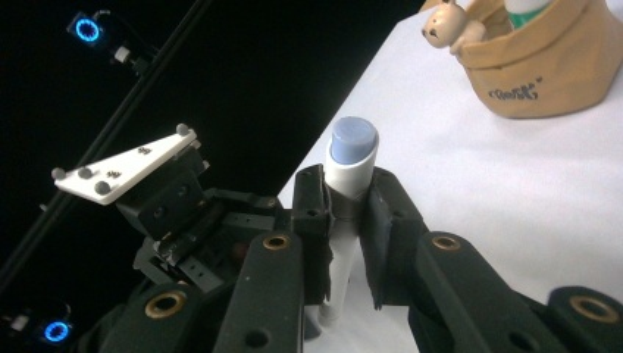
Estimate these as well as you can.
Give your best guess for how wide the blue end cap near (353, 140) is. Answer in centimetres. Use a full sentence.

Width-wise, the blue end cap near (353, 140) comes in at 1.2 cm.

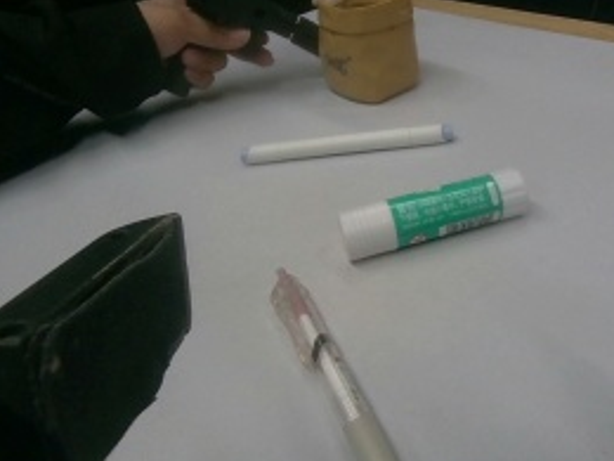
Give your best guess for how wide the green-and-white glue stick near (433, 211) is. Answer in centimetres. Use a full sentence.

Width-wise, the green-and-white glue stick near (433, 211) comes in at 2.2 cm.

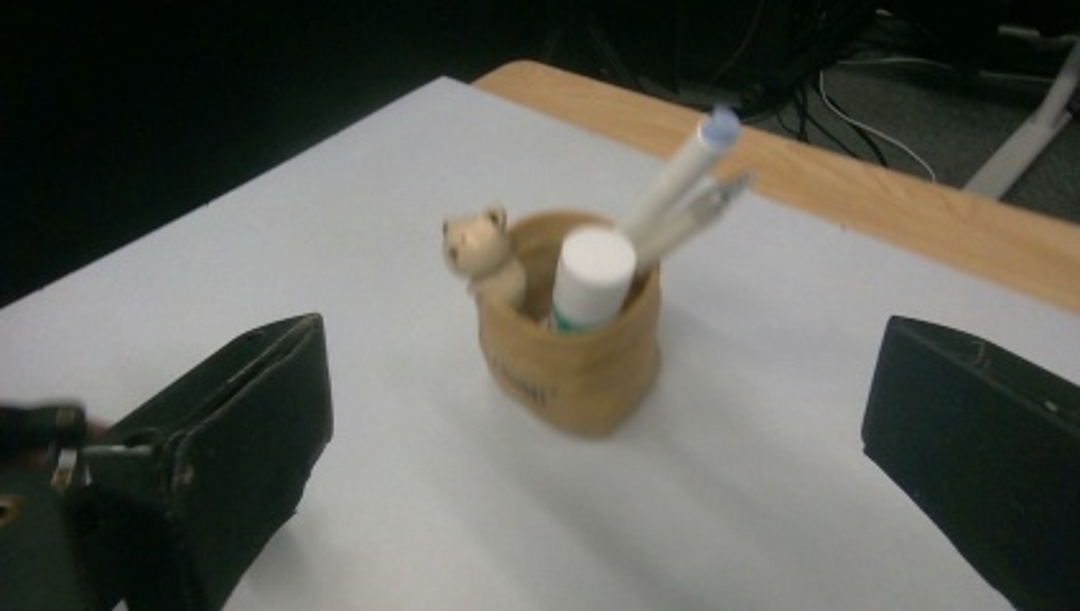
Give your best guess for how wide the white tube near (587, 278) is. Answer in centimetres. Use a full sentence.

Width-wise, the white tube near (587, 278) comes in at 2.6 cm.

